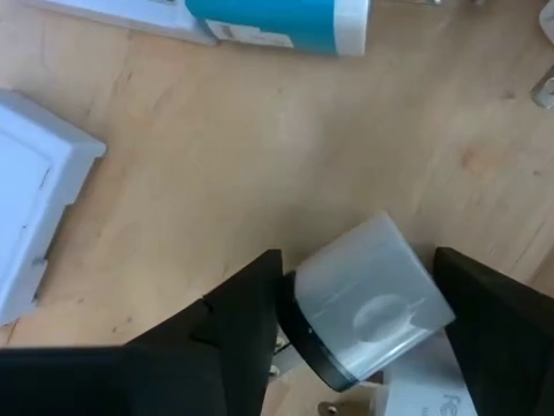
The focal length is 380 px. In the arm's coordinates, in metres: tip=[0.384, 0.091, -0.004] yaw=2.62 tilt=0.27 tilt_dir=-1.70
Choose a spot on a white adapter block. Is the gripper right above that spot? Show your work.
White adapter block: pixel (368, 303)
Going straight down, the gripper lands at: (366, 268)
Gap right in the picture ≈ 0.001 m
Gap up in the picture ≈ -0.002 m
Picture right, in the arm's axes = (cos(yaw), sin(yaw)) = (cos(2.62), sin(2.62)) = (-0.867, 0.498)
Picture up, in the arm's axes = (-sin(yaw), cos(yaw)) = (-0.498, -0.867)
Move = gap right × picture right + gap up × picture up = 0.001 × (-0.867, 0.498) + (-0.002) × (-0.498, -0.867) = (0.000, 0.002) m
New position = tip + move = (0.384, 0.091) + (0.000, 0.002) = (0.384, 0.093) m
Distance to move = √(0.000² + 0.002²) = 0.002 m
Lined up (within 0.02 m)? 0.002 < 0.02, so yes
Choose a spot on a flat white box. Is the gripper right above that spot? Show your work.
Flat white box: pixel (15, 220)
Going straight down, the gripper lands at: (366, 268)
Gap right in the picture ≈ -0.104 m
Gap up in the picture ≈ 0.013 m
Picture right, in the arm's axes = (cos(yaw), sin(yaw)) = (cos(2.62), sin(2.62)) = (-0.867, 0.498)
Picture up, in the arm's axes = (-sin(yaw), cos(yaw)) = (-0.498, -0.867)
Move = gap right × picture right + gap up × picture up = -0.104 × (-0.867, 0.498) + 0.013 × (-0.498, -0.867) = (0.084, -0.063) m
New position = tip + move = (0.384, 0.091) + (0.084, -0.063) = (0.468, 0.028) m
Distance to move = √(0.084² + (-0.063)²) = 0.105 m
Lined up (within 0.02 m)? 0.105 ≥ 0.02, so no
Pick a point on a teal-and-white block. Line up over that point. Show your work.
Teal-and-white block: pixel (281, 23)
Going straight down, the gripper lands at: (366, 268)
Gap right in the picture ≈ -0.020 m
Gap up in the picture ≈ 0.060 m
Picture right, in the arm's axes = (cos(yaw), sin(yaw)) = (cos(2.62), sin(2.62)) = (-0.867, 0.498)
Picture up, in the arm's axes = (-sin(yaw), cos(yaw)) = (-0.498, -0.867)
Move = gap right × picture right + gap up × picture up = -0.020 × (-0.867, 0.498) + 0.060 × (-0.498, -0.867) = (-0.013, -0.062) m
New position = tip + move = (0.384, 0.091) + (-0.013, -0.062) = (0.371, 0.029) m
Distance to move = √((-0.013)² + (-0.062)²) = 0.063 m
Lined up to begin with (within 0.02 m)? 0.063 ≥ 0.02, so no
